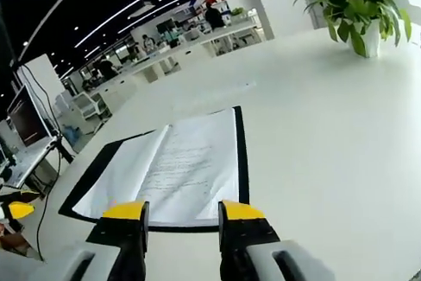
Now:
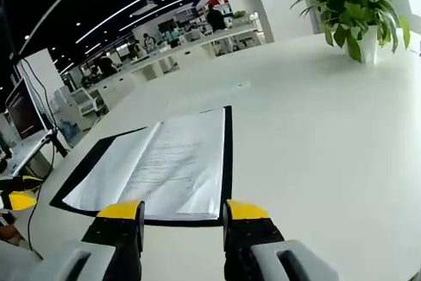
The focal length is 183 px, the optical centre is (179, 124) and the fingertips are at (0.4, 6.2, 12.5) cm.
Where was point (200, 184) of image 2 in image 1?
[217, 189]
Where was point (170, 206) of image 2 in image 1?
[187, 212]
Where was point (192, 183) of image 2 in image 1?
[209, 188]
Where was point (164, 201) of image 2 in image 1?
[180, 208]
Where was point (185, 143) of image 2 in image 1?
[196, 146]
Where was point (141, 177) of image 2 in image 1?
[153, 183]
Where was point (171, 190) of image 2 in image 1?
[187, 196]
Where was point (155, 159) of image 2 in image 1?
[167, 164]
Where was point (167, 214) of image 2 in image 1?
[185, 221]
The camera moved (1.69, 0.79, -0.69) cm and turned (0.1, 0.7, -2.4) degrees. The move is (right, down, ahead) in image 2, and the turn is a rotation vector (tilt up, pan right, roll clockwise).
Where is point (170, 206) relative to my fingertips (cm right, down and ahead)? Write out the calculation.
Match in image 1: (187, 212)
Lens distortion: too large to triangulate
Estimated depth ~ 24.5 cm
Right of the camera ~ -1.3 cm
Down from the camera ~ 11.8 cm
From the fingertips = (right, down, depth) - fingertips = (-1.3, 11.8, 24.5) - (0.4, 6.2, 12.5) = (-1.7, 5.6, 12.0) cm
Between the fingers? no
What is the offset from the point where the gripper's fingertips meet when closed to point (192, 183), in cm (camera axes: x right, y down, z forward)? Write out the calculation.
Match in image 1: (209, 188)
Lens distortion: small
Without the rotation = (209, 188) rotated by (-0.1, -0.7, 2.4) degrees = (204, 189)
Parallax in x = 204 - 192 = 12 px
Pixels from centre = 204 - 179 = 25 px
Depth = (focal length * move right - pixels from centre * move ahead) / parallax = (183 * 1.69 - 25 * (-0.69)) / 12 = (309.27 - (-17.25)) / 12 = 326.52 / 12 = 27.2 cm
Right of the camera ~ 2.1 cm
Down from the camera ~ 9.2 cm
From the fingertips = (right, down, depth) - fingertips = (2.1, 9.2, 27.2) - (0.4, 6.2, 12.5) = (1.7, 3.0, 14.7) cm
Between the fingers? no
